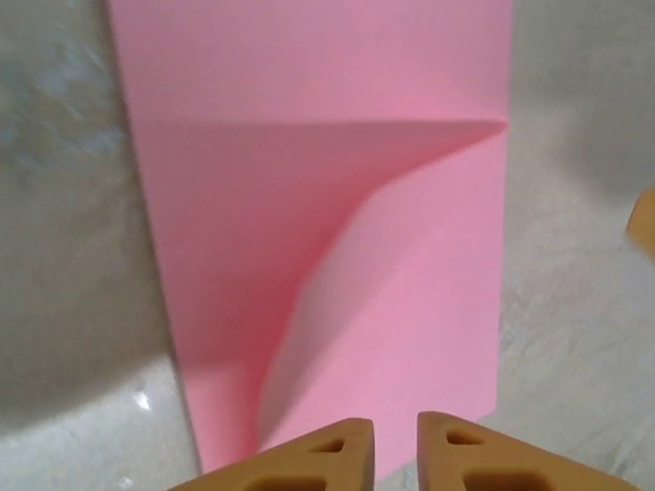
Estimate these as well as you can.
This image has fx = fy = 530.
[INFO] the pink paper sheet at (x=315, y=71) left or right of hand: left
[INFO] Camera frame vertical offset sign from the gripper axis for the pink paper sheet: up
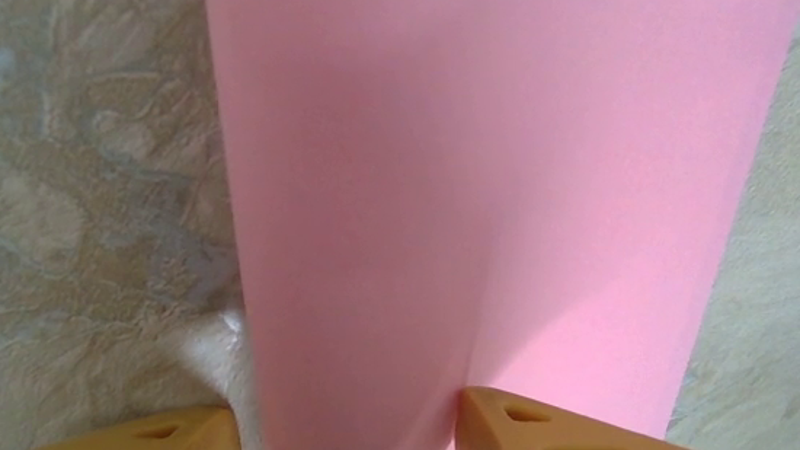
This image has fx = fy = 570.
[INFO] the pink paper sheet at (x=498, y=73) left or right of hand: right
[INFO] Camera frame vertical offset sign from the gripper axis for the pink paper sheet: up
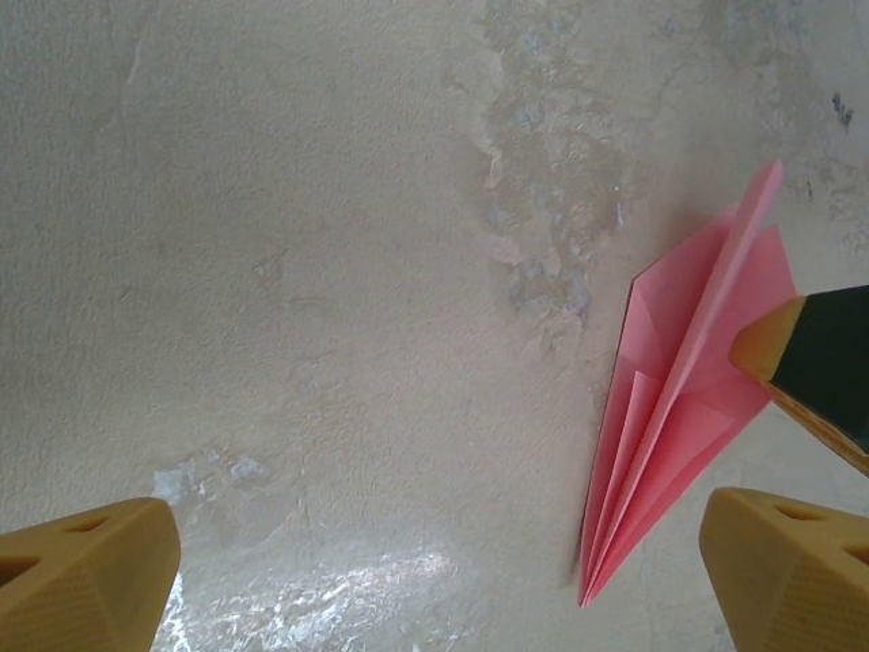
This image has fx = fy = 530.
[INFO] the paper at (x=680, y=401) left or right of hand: right
